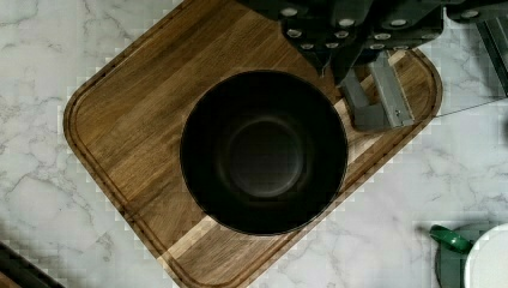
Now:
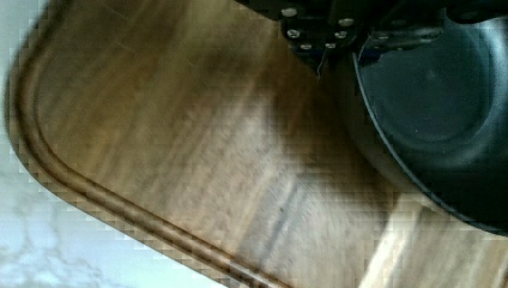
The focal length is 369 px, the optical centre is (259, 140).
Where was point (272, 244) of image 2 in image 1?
[147, 203]
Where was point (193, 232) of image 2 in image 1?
[116, 185]
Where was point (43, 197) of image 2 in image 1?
[67, 147]
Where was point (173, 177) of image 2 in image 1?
[117, 157]
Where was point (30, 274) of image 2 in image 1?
[49, 177]
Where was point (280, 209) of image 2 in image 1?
[159, 189]
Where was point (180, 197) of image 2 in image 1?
[117, 167]
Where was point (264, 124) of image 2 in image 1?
[166, 147]
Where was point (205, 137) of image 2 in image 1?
[138, 144]
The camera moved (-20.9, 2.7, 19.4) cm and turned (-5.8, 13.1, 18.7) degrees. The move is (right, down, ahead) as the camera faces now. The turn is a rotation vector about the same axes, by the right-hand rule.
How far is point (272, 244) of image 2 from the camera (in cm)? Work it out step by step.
Same point in image 1: (147, 203)
Lens distortion: small
Corrected for the turn = (147, 203) rotated by (5.8, -13.1, -18.7) degrees = (74, 219)
Disparity in x = 74 − 272 = -198 px
Pixels from centre = 74 − 259 = -185 px
Depth = (focal length × move right − pixels from centre × move ahead) ÷ disparity = (369 × (-20.9) − (-185) × 19.4) ÷ (-198) = (-7712.1 − (-3589)) ÷ (-198) = -4123.1 ÷ (-198) = 20.8 cm
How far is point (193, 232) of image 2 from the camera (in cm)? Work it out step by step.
Same point in image 1: (116, 185)
Lens distortion: small
Corrected for the turn = (116, 185) rotated by (5.8, -13.1, -18.7) degrees = (32, 214)
Disparity in x = 32 − 193 = -161 px
Pixels from centre = 32 − 259 = -227 px
Depth = (focal length × move right − pixels from centre × move ahead) ÷ disparity = (369 × (-20.9) − (-227) × 19.4) ÷ (-161) = (-7712.1 − (-4403.8)) ÷ (-161) = -3308.3 ÷ (-161) = 20.5 cm
